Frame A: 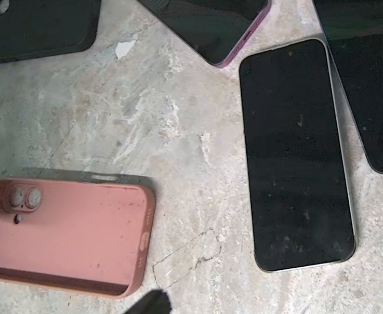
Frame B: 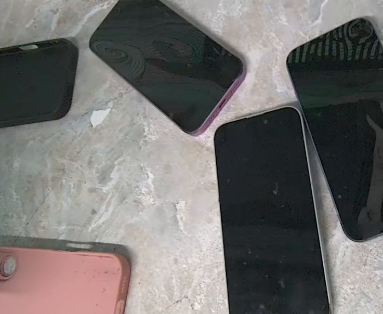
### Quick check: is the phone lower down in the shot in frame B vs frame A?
Yes.

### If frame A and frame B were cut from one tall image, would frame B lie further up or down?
Up.

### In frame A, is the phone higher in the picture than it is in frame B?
Yes.

